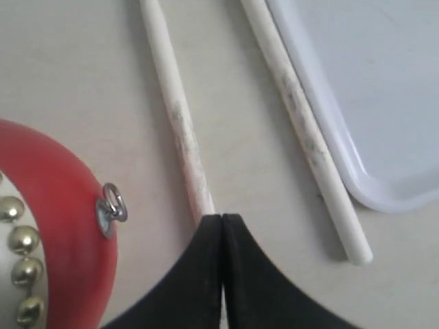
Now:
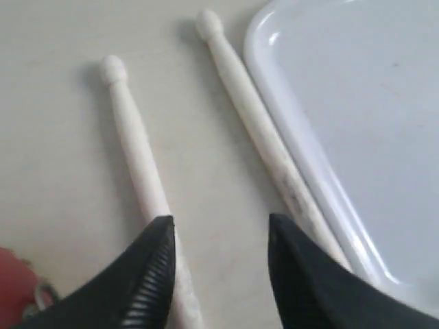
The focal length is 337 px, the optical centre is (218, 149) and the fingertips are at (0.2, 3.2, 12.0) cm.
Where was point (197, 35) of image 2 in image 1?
out of view
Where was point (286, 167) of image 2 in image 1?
[286, 70]
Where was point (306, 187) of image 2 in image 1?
[301, 89]
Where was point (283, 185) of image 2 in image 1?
[282, 84]
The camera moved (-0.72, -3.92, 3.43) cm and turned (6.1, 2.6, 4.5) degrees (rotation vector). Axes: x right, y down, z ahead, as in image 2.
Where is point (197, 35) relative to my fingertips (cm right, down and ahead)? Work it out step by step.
In image 1: out of view, so can't triangulate
Depth: about 19.9 cm
Right of the camera = (x - centre x) * depth / focal length = (197 - 218) * 19.9 / 337 = -1.2 cm
Down from the camera = (y - centre y) * depth / focal length = (35 - 149) * 19.9 / 337 = -6.7 cm
Offset = (right, down, depth) - fingertips = (-1.2, -6.7, 19.9) - (0.2, 3.2, 12.0) = (-1.4, -9.9, 7.9) cm
Between the fingers? no
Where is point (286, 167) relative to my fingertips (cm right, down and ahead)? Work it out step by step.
In image 1: (286, 70)
Lens distortion: small
With the camera's turn undone = (286, 70) rotated by (-6.1, -2.6, -4.5) degrees = (264, 103)
Parallax in y = 103 - 167 = -64 px
Pixels from centre = 103 - 149 = -46 px
Depth = (focal length * move down - pixels from centre * move ahead) / parallax = (337 * (-3.92) - (-46) * 3.43) / (-64) = (-1321.04 - (-157.78)) / (-64) = -1163.26 / (-64) = 18.2 cm
Right of the camera = (x - centre x) * depth / focal length = (286 - 218) * 18.2 / 337 = 3.7 cm
Down from the camera = (y - centre y) * depth / focal length = (167 - 149) * 18.2 / 337 = 1.0 cm
Offset = (right, down, depth) - fingertips = (3.7, 1.0, 18.2) - (0.2, 3.2, 12.0) = (3.5, -2.2, 6.2) cm
Between the fingers? no
